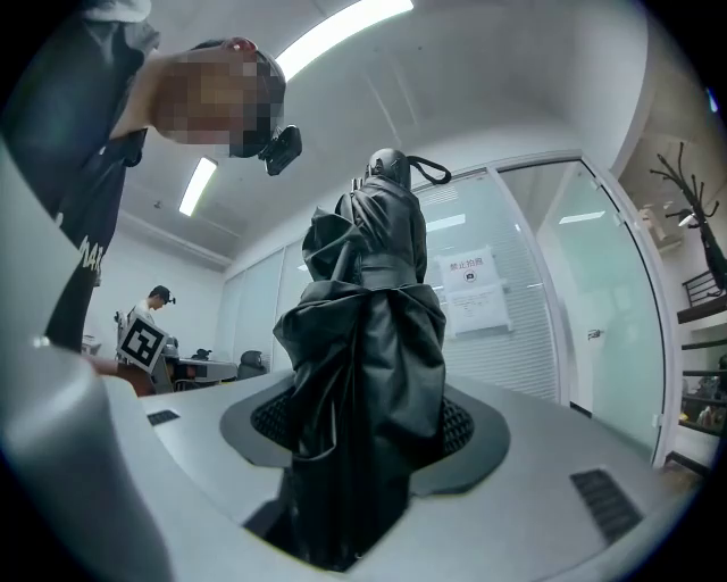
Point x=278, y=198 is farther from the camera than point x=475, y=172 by 4.9 feet.
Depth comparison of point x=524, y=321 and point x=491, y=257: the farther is point x=491, y=257.
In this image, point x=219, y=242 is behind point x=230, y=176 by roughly 3.0 feet.
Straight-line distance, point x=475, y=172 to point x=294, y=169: 7.5 feet.
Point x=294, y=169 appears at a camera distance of 6.9 feet.
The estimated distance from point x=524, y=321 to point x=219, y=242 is 15.0 feet.
